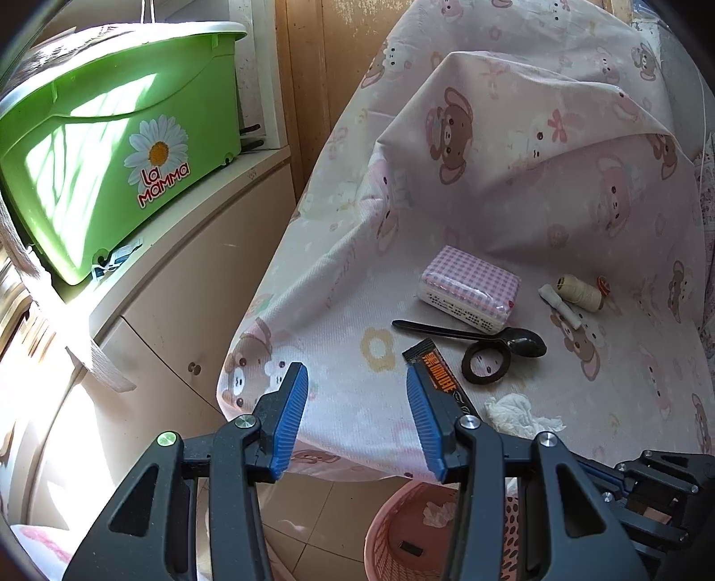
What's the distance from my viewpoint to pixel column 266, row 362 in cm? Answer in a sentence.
I'd say 18.2 centimetres.

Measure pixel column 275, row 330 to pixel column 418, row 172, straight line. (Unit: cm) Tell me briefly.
Just about 18.6 centimetres.

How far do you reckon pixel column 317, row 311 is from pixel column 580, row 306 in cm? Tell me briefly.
Looks like 24.6 centimetres.

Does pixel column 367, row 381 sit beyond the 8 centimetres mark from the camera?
yes

